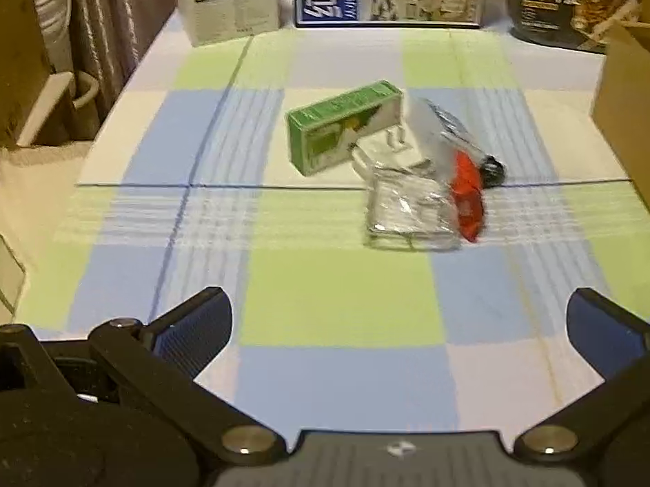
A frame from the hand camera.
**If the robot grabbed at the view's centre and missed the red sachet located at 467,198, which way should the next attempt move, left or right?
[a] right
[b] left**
a

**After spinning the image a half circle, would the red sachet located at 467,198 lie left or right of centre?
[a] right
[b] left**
b

